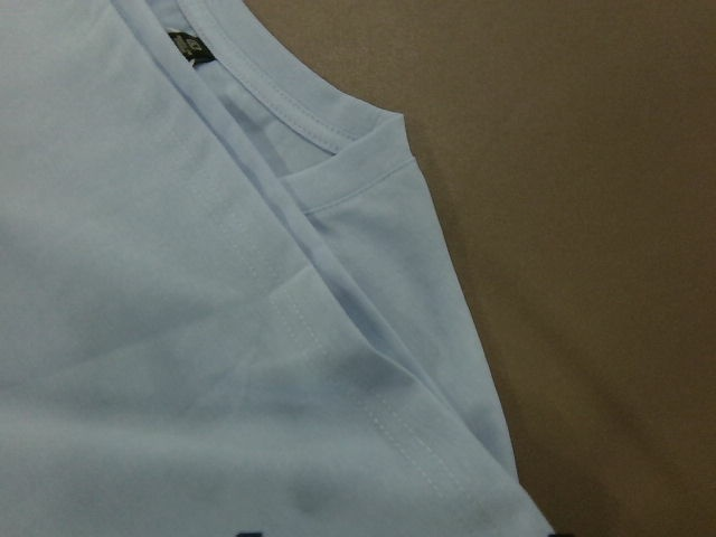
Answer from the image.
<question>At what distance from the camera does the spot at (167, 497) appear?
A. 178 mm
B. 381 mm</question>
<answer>A. 178 mm</answer>
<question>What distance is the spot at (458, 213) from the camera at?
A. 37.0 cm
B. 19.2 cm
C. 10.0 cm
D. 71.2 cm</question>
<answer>B. 19.2 cm</answer>
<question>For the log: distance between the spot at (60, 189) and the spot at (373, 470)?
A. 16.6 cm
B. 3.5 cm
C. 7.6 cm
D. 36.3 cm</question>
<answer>A. 16.6 cm</answer>
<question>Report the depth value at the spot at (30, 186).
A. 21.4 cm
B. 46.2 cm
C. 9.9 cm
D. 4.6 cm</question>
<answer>A. 21.4 cm</answer>
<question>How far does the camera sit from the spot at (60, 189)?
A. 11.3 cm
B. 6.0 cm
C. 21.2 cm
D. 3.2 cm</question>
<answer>C. 21.2 cm</answer>
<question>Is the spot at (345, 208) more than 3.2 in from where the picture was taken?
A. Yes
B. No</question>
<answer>A. Yes</answer>
